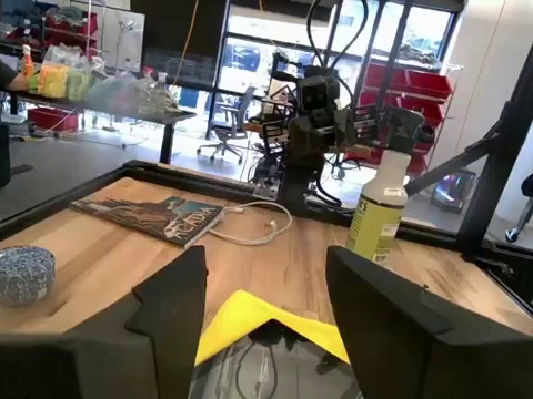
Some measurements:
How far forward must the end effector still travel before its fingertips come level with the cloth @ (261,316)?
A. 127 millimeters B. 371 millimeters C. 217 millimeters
C.
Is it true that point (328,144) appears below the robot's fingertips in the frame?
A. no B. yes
A.
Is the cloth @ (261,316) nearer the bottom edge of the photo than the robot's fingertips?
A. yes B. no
A.
